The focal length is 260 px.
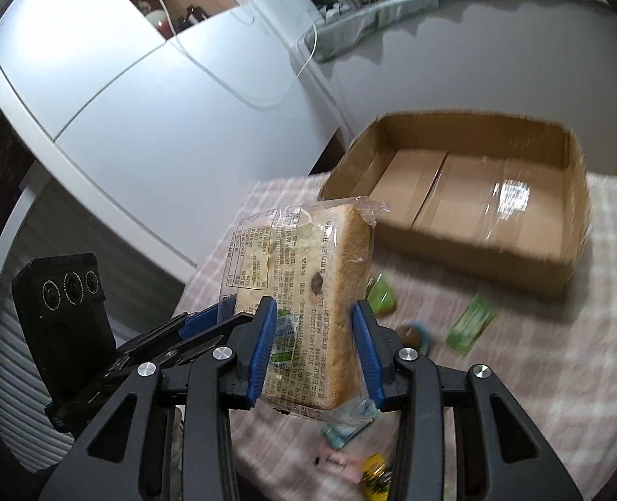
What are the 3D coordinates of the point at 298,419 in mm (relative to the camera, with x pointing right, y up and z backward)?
(-10, -158, -200)

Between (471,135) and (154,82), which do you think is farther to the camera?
(154,82)

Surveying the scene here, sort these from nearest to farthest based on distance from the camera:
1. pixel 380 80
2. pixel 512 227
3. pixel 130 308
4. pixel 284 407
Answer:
pixel 284 407 < pixel 512 227 < pixel 130 308 < pixel 380 80

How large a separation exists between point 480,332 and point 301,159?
0.621m

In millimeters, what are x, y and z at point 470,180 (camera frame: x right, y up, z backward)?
(182, 77, -238)

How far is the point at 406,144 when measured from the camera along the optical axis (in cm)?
31.2

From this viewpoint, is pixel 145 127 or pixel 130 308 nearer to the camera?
pixel 145 127

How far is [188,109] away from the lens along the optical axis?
42.0 centimetres

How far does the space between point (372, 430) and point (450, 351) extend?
89 mm

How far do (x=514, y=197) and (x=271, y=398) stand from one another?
27.3 cm

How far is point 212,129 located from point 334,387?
1.741 ft

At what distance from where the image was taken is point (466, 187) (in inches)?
9.32

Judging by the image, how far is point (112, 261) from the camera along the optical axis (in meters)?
0.441

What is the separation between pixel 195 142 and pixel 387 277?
1.446 feet

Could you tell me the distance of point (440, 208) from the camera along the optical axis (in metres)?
0.244

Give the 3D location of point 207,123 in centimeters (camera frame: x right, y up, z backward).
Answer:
(-21.3, 26.3, -45.8)

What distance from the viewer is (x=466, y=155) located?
0.840 feet

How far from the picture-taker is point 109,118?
0.304 metres

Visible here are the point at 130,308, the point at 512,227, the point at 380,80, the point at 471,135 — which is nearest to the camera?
the point at 512,227

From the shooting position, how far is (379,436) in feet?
0.514

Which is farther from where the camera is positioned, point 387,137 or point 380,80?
point 380,80

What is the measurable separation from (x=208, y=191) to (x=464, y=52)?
0.670 m

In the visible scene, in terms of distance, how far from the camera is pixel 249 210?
1.569 ft
